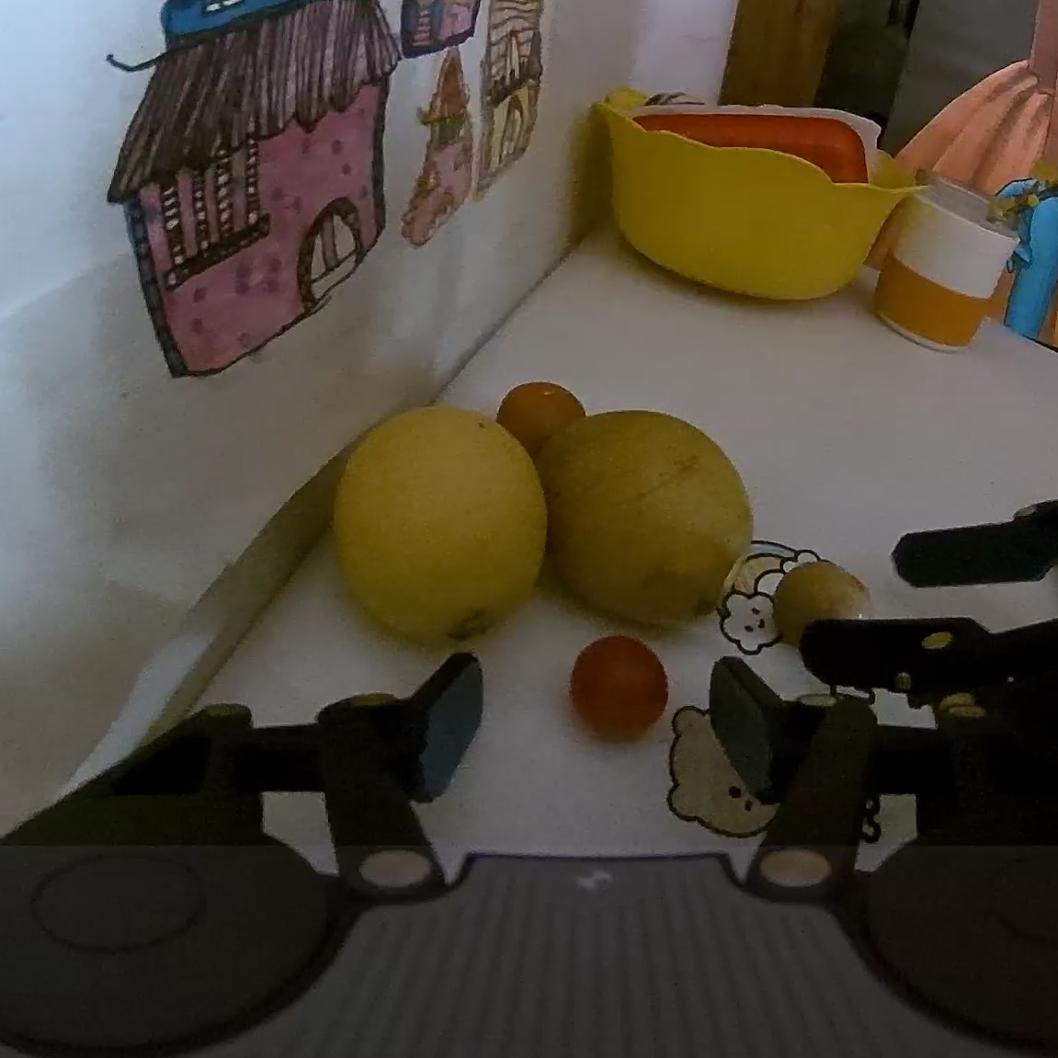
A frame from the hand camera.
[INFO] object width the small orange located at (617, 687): 25 mm.
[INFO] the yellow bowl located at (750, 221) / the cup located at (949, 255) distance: 143 mm.
